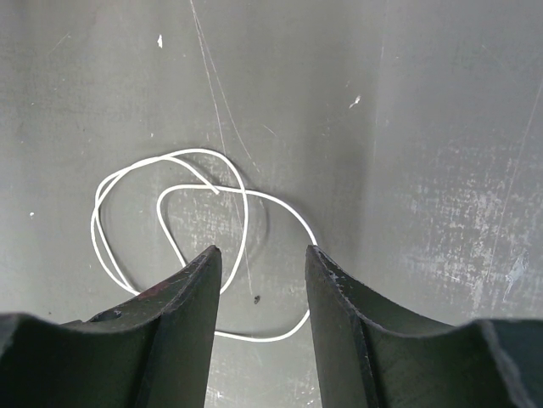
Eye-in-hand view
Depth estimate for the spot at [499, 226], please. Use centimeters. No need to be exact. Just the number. 15
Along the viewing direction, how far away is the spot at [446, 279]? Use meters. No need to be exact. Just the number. 0.16
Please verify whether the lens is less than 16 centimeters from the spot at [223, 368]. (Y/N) N
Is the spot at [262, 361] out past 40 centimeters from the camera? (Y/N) N
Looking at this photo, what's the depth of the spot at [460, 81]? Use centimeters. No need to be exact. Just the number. 15
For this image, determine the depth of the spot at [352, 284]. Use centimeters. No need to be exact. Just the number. 10
